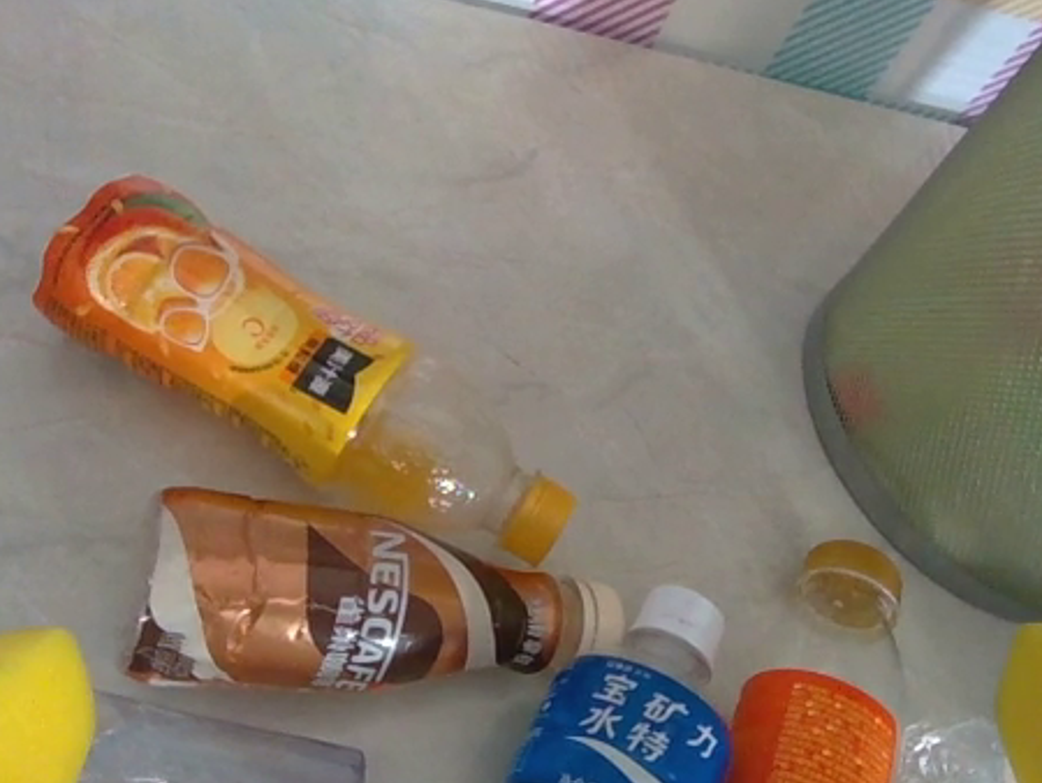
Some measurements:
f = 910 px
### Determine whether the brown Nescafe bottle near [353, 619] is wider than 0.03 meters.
yes

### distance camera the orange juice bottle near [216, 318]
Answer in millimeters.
I'd say 309 millimeters.

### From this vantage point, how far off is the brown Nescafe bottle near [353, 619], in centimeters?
About 26.9 centimeters.

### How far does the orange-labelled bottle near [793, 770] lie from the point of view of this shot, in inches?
Roughly 11.3 inches.

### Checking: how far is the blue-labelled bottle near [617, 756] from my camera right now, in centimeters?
Roughly 26.5 centimeters from the viewpoint.

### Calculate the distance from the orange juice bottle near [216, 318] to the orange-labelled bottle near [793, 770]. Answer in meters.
approx 0.240 meters

